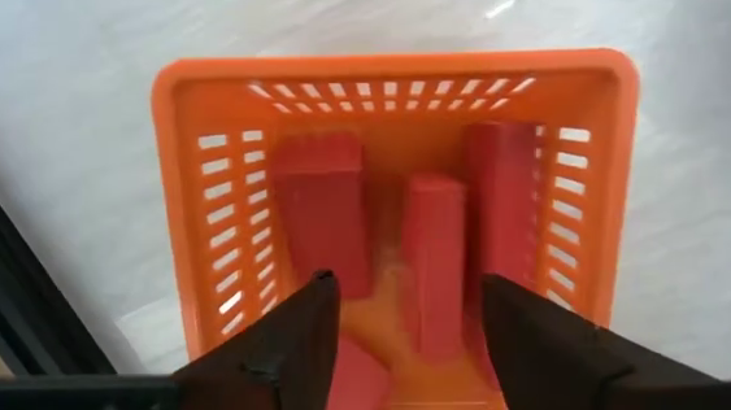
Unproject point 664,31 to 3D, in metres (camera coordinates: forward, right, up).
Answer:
(0.145, 0.104, 0.061)

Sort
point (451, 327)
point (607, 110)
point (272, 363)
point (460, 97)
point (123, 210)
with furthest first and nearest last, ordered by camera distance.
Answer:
point (123, 210) → point (451, 327) → point (460, 97) → point (607, 110) → point (272, 363)

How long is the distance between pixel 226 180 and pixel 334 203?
1.42 inches

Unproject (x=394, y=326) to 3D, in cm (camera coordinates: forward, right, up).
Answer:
(17.5, 1.2, -5.1)

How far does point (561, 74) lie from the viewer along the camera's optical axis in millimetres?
98

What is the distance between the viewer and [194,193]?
11.2 centimetres

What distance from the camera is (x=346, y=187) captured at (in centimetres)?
14.3

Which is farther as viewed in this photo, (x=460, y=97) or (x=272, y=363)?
(x=460, y=97)

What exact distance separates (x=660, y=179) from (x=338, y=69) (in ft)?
0.439

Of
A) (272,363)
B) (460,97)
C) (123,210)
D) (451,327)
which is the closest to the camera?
(272,363)

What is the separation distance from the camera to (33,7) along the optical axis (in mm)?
158

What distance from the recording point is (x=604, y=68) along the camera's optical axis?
93 millimetres

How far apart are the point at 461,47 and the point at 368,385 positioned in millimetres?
131

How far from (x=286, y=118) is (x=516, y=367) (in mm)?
112

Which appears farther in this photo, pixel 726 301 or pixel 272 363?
pixel 726 301

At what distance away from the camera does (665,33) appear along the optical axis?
145mm

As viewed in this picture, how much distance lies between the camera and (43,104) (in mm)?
166

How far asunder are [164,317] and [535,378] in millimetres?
162

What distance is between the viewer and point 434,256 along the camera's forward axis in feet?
0.458

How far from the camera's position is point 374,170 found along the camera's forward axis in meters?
0.161

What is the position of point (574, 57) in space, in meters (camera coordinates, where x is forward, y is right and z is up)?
(0.093, 0.047, 0.033)

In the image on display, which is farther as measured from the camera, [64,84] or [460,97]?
[64,84]

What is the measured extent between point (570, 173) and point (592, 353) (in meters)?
0.065
